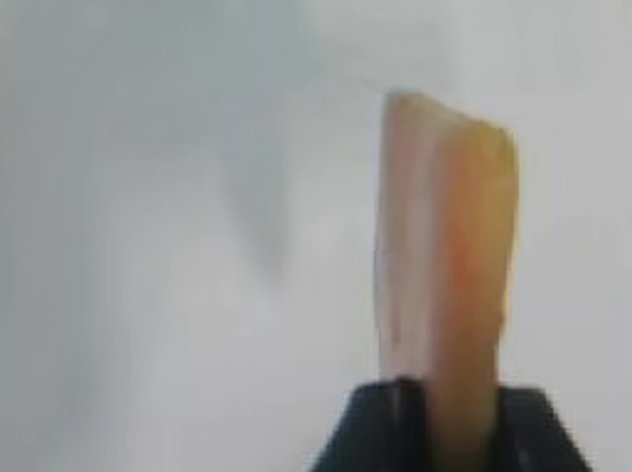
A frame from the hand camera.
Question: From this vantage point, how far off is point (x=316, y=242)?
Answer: About 315 mm

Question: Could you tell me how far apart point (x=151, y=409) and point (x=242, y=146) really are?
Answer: About 70 mm

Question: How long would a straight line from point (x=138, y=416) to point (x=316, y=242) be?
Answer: About 61 mm

